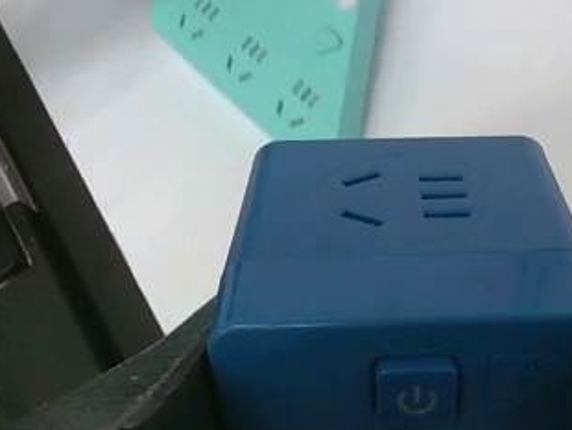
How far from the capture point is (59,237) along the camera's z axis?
49.6 centimetres

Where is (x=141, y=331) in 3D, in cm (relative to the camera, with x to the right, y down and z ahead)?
(-8.6, 7.1, 45.1)

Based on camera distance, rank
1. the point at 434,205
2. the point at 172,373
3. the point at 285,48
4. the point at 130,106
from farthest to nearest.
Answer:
the point at 130,106 → the point at 285,48 → the point at 434,205 → the point at 172,373

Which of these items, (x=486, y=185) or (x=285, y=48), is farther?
(x=285, y=48)

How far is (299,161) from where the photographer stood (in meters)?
0.145

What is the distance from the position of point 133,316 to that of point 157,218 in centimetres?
6.7

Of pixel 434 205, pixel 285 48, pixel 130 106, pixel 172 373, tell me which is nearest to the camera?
pixel 172 373

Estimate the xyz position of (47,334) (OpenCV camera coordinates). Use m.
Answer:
(-0.139, 0.072, 0.450)

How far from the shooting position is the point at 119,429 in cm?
7.9

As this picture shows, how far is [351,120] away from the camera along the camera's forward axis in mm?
438

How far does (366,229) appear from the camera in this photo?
0.400ft

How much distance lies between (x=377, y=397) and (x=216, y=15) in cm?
39.4

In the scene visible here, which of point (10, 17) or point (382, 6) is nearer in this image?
point (382, 6)

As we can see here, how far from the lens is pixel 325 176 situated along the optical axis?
139 mm

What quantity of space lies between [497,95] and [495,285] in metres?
0.378

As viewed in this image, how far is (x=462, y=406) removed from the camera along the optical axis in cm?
10.9

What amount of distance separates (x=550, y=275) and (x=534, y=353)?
13mm

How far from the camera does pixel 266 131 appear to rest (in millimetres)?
448

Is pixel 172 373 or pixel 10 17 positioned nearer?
pixel 172 373

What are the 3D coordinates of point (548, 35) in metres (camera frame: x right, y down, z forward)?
(0.173, -0.119, 0.468)

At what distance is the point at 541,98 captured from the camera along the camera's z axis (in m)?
0.449
